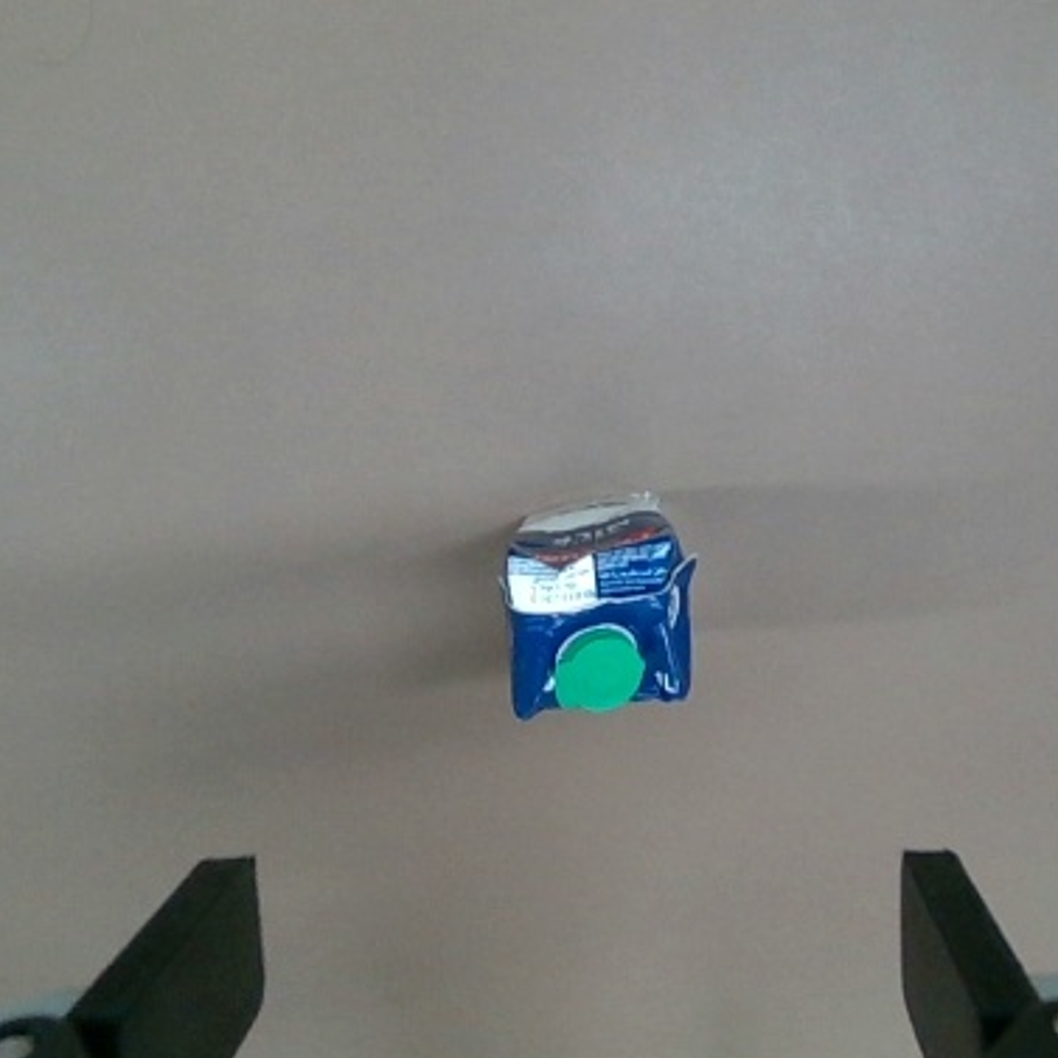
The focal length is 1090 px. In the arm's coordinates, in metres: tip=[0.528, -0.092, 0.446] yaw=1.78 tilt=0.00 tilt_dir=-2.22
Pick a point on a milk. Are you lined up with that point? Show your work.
Milk: pixel (599, 615)
Where the gripper would land: (619, 559)
Error right in the picture ≈ -0.008 m
Error up in the picture ≈ -0.022 m
Picture right, in the arm's axes = (cos(yaw), sin(yaw)) = (cos(1.78), sin(1.78)) = (-0.208, 0.978)
Picture up, in the arm's axes = (-sin(yaw), cos(yaw)) = (-0.978, -0.208)
Move = error right × picture right + error up × picture up = -0.008 × (-0.208, 0.978) + (-0.022) × (-0.978, -0.208) = (0.023, -0.003) m
New position = tip + move = (0.528, -0.092) + (0.023, -0.003) = (0.551, -0.095) m
Length of the move = √(0.023² + (-0.003)²) = 0.023 m
Lined up (within 0.02 m)? 0.023 ≥ 0.02, so no
